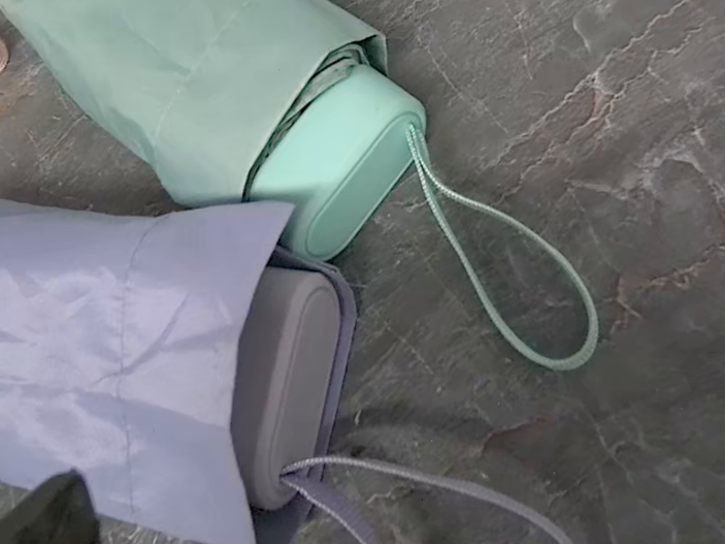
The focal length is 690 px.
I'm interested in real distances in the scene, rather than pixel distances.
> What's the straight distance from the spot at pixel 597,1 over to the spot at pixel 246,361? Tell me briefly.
The distance is about 0.139 meters.
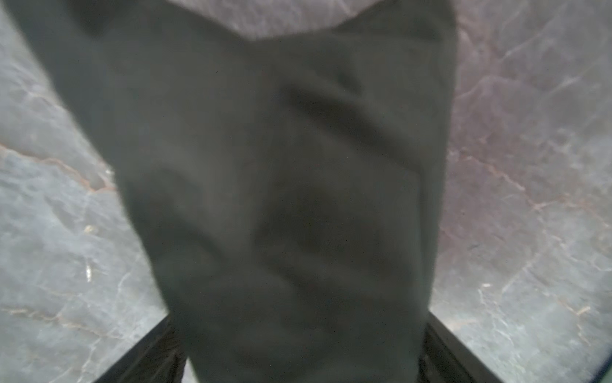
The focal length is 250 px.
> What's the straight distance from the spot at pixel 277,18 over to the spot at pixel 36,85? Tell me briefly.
The distance is about 0.065 meters.
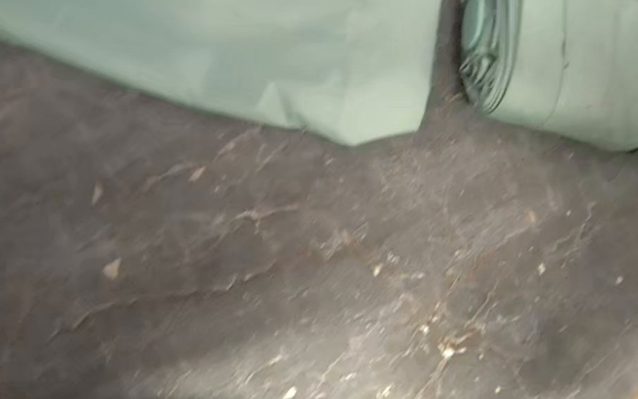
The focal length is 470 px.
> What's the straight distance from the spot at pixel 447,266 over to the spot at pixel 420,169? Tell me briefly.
The distance is about 0.042 meters.
